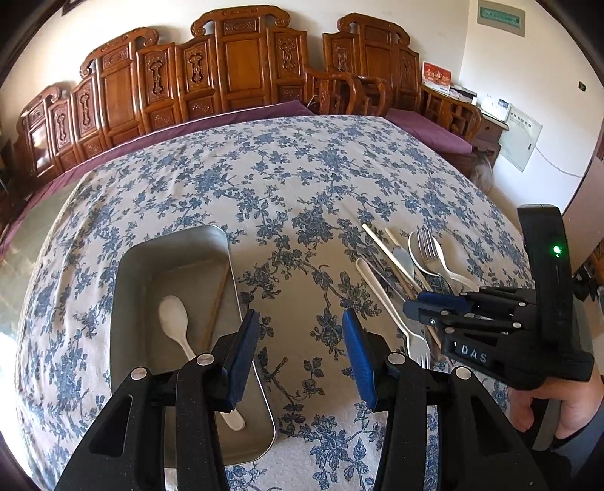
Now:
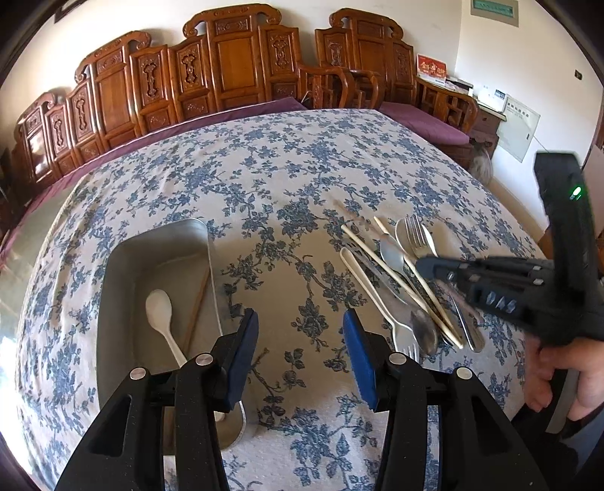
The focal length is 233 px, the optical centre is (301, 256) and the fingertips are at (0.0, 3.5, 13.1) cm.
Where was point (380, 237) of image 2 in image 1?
[393, 249]
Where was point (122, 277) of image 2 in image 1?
[134, 281]
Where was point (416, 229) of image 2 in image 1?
[427, 241]
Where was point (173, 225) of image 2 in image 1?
[190, 231]
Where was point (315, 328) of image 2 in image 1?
[333, 337]
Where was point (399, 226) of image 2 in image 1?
[412, 238]
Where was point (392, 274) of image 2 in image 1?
[405, 285]
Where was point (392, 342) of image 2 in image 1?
[406, 351]
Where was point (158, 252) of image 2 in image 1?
[172, 257]
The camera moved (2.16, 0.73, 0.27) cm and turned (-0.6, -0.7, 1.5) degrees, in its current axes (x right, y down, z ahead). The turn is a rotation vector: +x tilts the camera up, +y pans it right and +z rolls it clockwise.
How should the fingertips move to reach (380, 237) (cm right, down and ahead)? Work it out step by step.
Match in image 1: (393, 249)
Lens distortion: too large to triangulate
Depth by eye ≈ 26.7 cm
Right of the camera ≈ 9.5 cm
Down from the camera ≈ -2.3 cm
From the fingertips = (right, down, depth) - fingertips = (9.5, -2.3, 26.7) - (0.0, 3.5, 13.1) = (9.5, -5.8, 13.6) cm
If I closed now, would that point be between the fingertips? no
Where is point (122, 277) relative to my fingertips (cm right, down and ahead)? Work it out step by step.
Match in image 1: (134, 281)
Lens distortion: too large to triangulate
Depth by eye ≈ 20.3 cm
Right of the camera ≈ -20.0 cm
Down from the camera ≈ 2.2 cm
From the fingertips = (right, down, depth) - fingertips = (-20.0, 2.2, 20.3) - (0.0, 3.5, 13.1) = (-20.0, -1.3, 7.2) cm
If I closed now, would that point be between the fingertips? no
